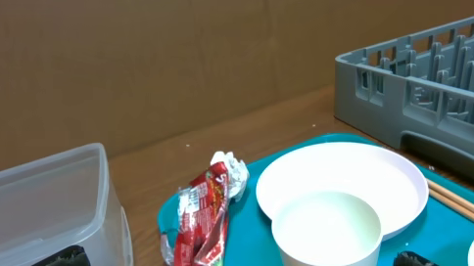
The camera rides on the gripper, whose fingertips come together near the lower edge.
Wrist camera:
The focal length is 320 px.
gripper advance to level with the red wrapper near column 203, row 208: 9.1 in
forward end effector travel left to the teal tray near column 440, row 235: 6.6 in
the teal tray near column 440, row 235 horizontal side vs hand: Right
